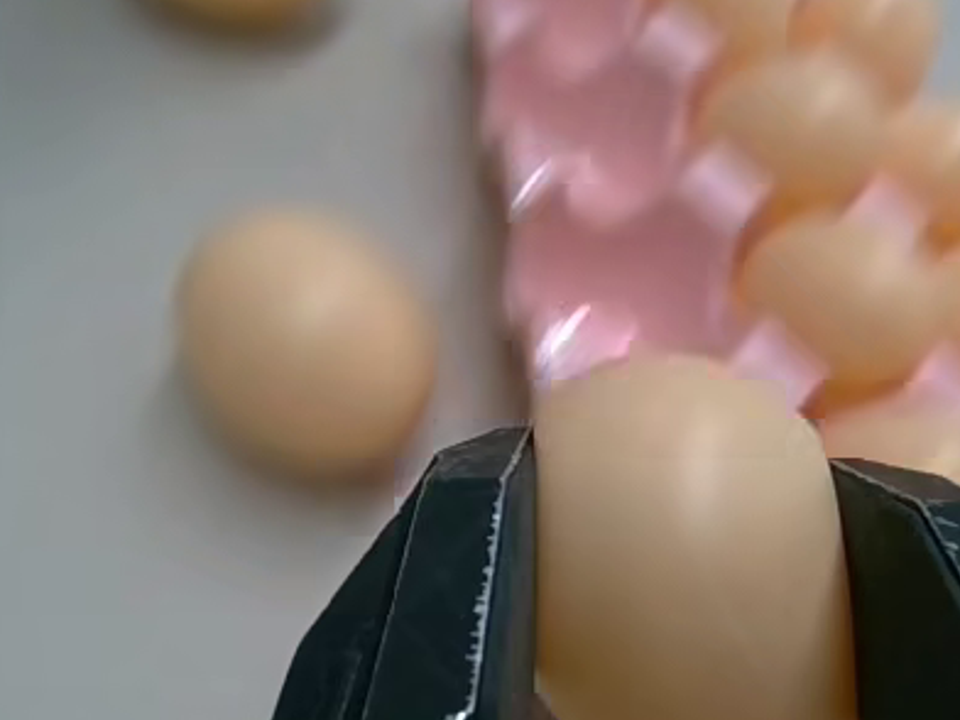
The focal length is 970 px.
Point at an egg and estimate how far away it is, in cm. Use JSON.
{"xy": [304, 334], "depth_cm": 16.1}
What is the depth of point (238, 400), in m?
0.161
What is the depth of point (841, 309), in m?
0.198
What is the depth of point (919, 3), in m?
0.272
